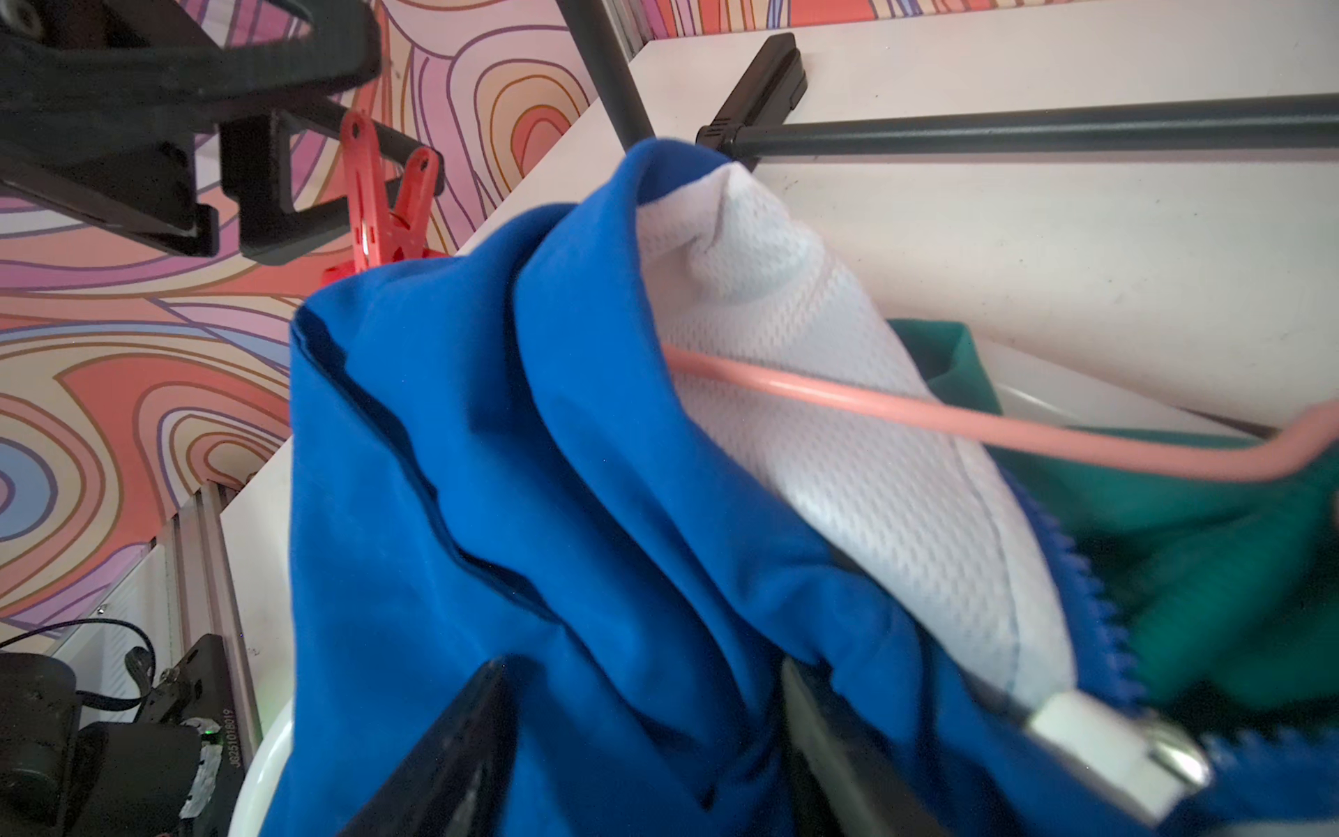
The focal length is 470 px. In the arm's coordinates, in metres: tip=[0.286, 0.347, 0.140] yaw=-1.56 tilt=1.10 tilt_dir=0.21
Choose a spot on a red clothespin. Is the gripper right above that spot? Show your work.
Red clothespin: pixel (388, 231)
Spot straight below the gripper: (769, 726)
Gap right in the picture ≈ -0.087 m
Gap up in the picture ≈ 0.135 m
Picture right, in the arm's axes = (cos(yaw), sin(yaw)) = (cos(-1.56), sin(-1.56)) = (0.011, -1.000)
Picture up, in the arm's axes = (-sin(yaw), cos(yaw)) = (1.000, 0.011)
Move = gap right × picture right + gap up × picture up = -0.087 × (0.011, -1.000) + 0.135 × (1.000, 0.011) = (0.134, 0.088) m
Goal = tip + move = (0.286, 0.347) + (0.134, 0.088) = (0.420, 0.435) m
Length of the move = √(0.134² + 0.088²) = 0.160 m
Lined up (within 0.02 m)? 0.160 ≥ 0.02, so no
